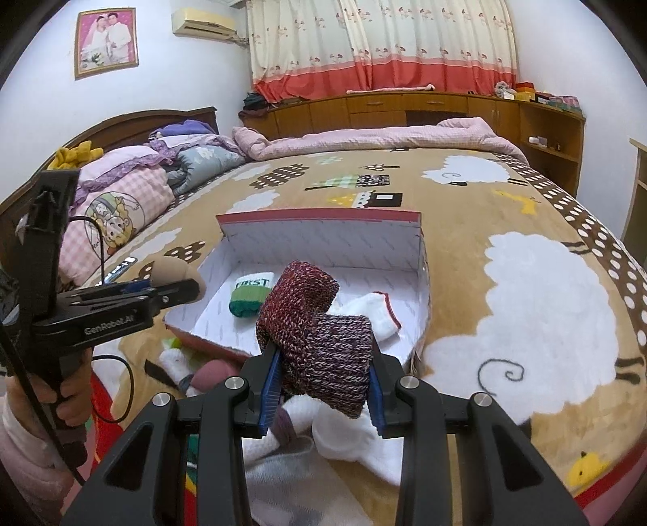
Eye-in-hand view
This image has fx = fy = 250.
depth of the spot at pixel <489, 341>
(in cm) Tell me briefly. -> Relative to the camera, the spot at pixel <489, 341> sits at a depth of 20.6 centimetres.
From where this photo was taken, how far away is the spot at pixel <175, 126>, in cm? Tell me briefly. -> Relative to the camera, the spot at pixel <175, 126> sits at a depth of 111.4 centimetres.
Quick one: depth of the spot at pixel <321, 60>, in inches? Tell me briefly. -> The spot at pixel <321, 60> sits 77.6 inches from the camera.
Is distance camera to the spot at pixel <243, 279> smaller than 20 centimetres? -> No.
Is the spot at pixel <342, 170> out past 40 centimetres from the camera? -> Yes.
